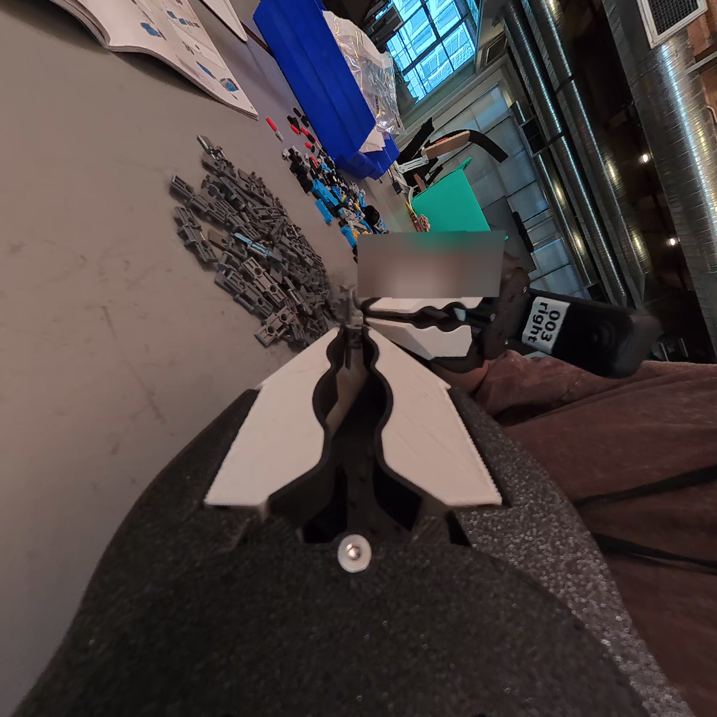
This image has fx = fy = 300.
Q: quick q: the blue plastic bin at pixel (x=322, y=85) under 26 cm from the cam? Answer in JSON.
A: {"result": false}
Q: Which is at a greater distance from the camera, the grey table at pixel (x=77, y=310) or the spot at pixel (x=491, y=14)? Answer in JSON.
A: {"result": "spot at pixel (x=491, y=14)"}
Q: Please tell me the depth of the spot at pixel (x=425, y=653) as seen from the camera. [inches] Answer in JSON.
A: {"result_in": 1.6}
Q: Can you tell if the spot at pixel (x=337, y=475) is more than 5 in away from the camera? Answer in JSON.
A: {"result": true}
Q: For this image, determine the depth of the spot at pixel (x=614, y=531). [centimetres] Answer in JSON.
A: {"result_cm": 24.5}
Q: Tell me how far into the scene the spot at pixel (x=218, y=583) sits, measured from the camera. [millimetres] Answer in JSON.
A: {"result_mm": 48}
